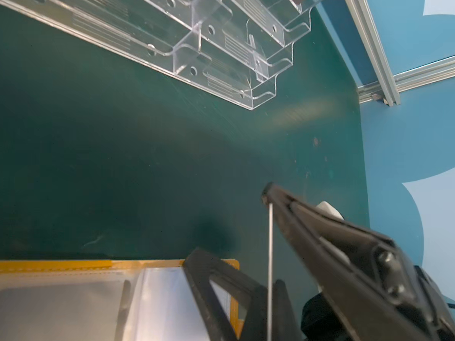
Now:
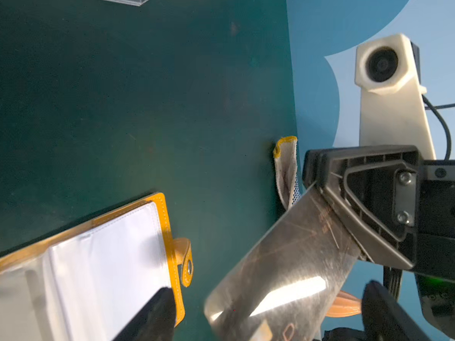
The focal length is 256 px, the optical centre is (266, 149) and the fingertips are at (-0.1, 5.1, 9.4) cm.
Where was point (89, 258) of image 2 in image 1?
[169, 293]
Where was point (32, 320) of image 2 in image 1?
[113, 331]
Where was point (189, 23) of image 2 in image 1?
[282, 130]
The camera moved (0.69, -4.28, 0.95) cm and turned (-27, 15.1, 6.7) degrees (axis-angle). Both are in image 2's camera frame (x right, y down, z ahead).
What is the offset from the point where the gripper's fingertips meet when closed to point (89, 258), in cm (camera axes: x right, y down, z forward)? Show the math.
Match in image 1: (169, 293)
Lens distortion: small
With the camera's turn undone = (169, 293) rotated by (27, -15.1, -6.7) degrees = (114, 181)
Parallax in y = 181 − 258 = -77 px
Pixels from centre = 181 − 149 = 32 px
Depth = (focal length × move down − pixels from centre × move ahead) ÷ parallax = (256 × (-4.28) − 32 × 0.95) ÷ (-77) = (-1095.68 − 30.4) ÷ (-77) = -1126.08 ÷ (-77) = 14.6 cm
Right of the camera ≈ -10.1 cm
Down from the camera ≈ 5.8 cm
From the fingertips = (right, down, depth) − fingertips = (-10.1, 5.8, 14.6) − (-0.1, 5.1, 9.4) = (-10.0, 0.7, 5.2) cm
Would closing now pinch that exact spot? no
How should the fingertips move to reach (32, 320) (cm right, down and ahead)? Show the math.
Match in image 1: (113, 331)
Lens distortion: small
With the camera's turn undone = (113, 331) rotated by (27, -15.1, -6.7) degrees = (68, 222)
Parallax in y = 222 − 320 = -98 px
Pixels from centre = 222 − 149 = 73 px
Depth = (focal length × move down − pixels from centre × move ahead) ÷ parallax = (256 × (-4.28) − 73 × 0.95) ÷ (-98) = (-1095.68 − 69.35) ÷ (-98) = -1165.03 ÷ (-98) = 11.9 cm
Right of the camera ≈ -11.0 cm
Down from the camera ≈ 7.4 cm
From the fingertips = (right, down, depth) − fingertips = (-11.0, 7.4, 11.9) − (-0.1, 5.1, 9.4) = (-10.9, 2.3, 2.5) cm
Would closing now pinch that exact spot? no
